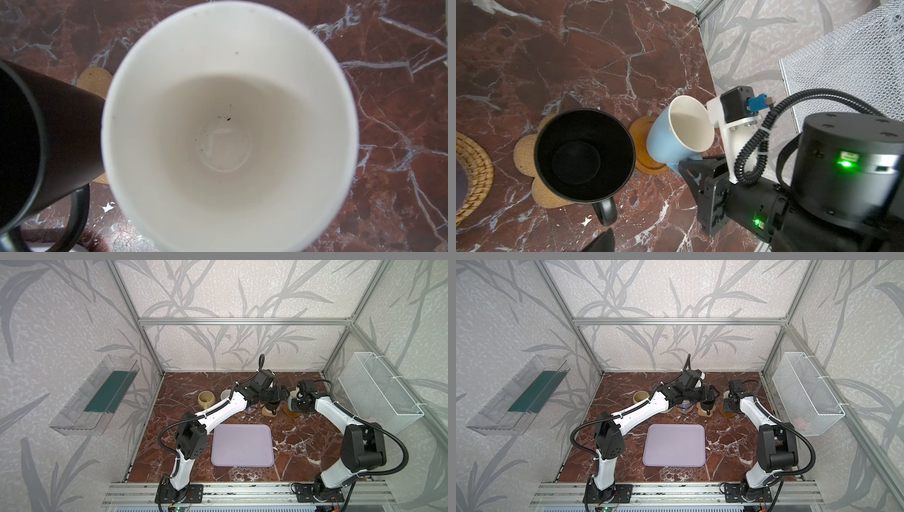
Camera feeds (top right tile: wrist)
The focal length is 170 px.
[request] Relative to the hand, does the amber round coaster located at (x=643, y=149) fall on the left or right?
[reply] left
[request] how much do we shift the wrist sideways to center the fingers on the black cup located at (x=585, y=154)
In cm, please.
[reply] 15.8 left
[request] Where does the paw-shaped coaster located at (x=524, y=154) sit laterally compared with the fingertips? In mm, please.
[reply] 208 left
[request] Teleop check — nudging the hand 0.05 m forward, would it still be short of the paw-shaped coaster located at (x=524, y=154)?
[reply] yes
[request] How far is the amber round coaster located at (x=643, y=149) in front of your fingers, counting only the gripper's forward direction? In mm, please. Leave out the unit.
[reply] 216
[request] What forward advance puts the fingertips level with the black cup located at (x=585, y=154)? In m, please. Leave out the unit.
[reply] 0.157
